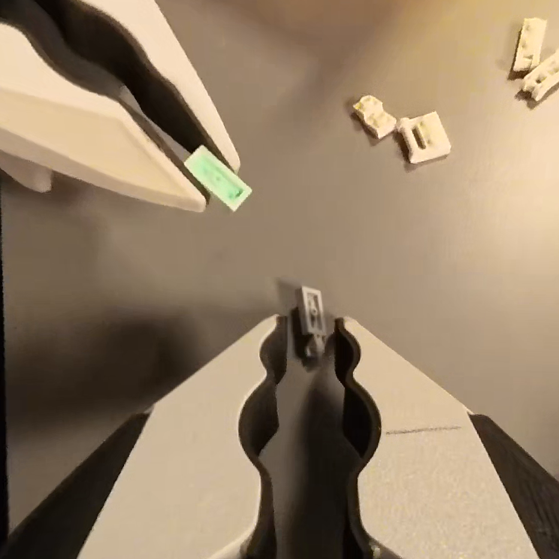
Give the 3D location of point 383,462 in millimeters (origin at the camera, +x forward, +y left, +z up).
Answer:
(79, -19, -33)

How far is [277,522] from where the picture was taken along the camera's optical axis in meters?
0.131

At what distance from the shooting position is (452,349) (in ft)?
0.472

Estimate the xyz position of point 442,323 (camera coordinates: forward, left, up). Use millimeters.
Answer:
(148, -52, -15)

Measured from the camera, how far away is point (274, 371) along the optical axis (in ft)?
0.403

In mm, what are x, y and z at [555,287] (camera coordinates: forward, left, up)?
(146, -87, -4)

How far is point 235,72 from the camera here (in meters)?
0.212

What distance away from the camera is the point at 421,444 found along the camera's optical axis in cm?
8.2

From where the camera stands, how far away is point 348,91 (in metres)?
0.197

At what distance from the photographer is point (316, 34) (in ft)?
0.697

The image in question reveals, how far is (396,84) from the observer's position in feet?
0.635

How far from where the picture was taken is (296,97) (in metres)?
0.200
